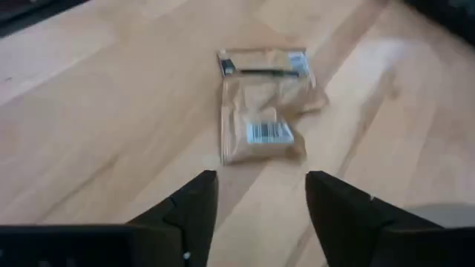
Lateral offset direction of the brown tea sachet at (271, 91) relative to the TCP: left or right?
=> right
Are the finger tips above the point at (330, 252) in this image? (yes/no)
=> Yes
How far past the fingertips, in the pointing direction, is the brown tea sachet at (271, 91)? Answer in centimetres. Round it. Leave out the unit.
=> 8
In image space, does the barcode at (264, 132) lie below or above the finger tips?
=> Above
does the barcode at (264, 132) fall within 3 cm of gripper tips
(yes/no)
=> No
